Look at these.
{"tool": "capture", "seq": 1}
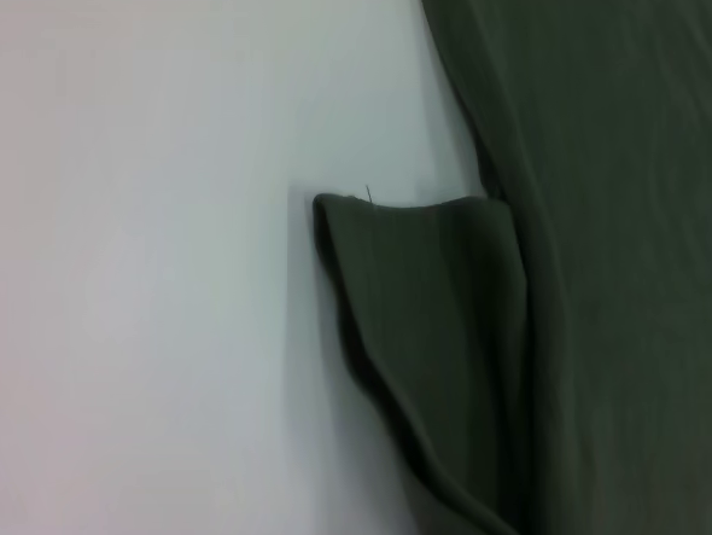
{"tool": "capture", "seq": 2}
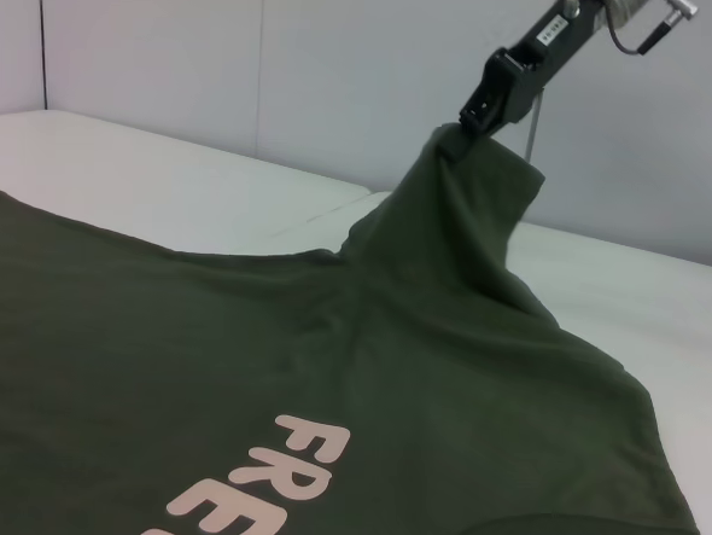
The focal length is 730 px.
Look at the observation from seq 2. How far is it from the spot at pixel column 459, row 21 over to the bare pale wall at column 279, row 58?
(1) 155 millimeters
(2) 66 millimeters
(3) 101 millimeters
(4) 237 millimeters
(4) 237 millimeters
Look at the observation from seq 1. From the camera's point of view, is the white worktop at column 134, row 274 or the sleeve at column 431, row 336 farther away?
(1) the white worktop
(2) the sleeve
(2) the sleeve
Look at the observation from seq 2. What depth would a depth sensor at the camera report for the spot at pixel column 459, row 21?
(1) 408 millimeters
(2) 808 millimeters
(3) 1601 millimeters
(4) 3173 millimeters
(2) 808 millimeters
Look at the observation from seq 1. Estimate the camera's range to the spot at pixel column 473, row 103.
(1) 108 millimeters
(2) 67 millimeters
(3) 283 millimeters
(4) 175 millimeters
(3) 283 millimeters
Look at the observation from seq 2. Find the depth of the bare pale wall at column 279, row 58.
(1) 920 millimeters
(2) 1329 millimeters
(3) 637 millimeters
(1) 920 millimeters
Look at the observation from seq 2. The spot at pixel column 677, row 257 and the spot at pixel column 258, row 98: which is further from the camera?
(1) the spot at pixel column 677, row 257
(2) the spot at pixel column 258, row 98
(2) the spot at pixel column 258, row 98
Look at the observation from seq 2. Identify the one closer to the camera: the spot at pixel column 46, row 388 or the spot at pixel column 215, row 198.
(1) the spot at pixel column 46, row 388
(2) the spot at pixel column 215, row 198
(1) the spot at pixel column 46, row 388
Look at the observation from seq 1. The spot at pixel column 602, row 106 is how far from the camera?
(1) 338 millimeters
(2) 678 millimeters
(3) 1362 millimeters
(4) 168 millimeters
(1) 338 millimeters
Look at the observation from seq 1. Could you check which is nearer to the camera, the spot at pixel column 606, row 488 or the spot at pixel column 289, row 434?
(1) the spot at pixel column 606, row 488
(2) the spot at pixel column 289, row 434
(2) the spot at pixel column 289, row 434
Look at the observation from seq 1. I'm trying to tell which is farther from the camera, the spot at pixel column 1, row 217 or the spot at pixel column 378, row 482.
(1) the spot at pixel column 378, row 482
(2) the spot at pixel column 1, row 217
(1) the spot at pixel column 378, row 482
